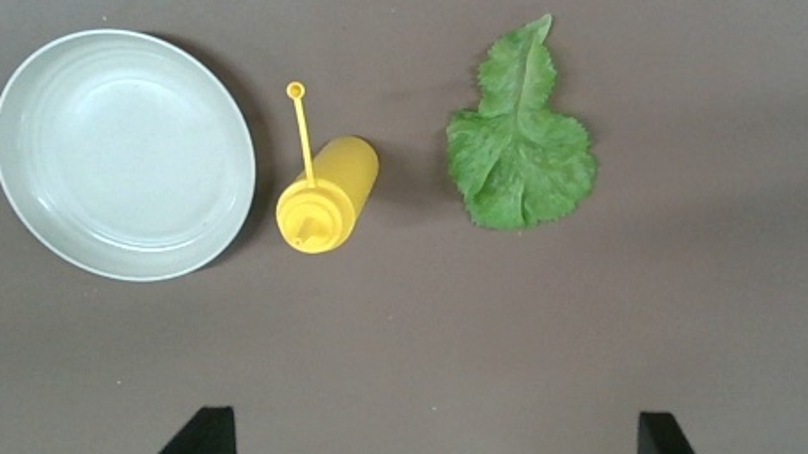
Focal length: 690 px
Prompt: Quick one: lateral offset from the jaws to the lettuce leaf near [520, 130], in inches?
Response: Right by 1.5 in.

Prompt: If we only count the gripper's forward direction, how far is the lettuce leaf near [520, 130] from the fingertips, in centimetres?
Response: 37.1 cm.

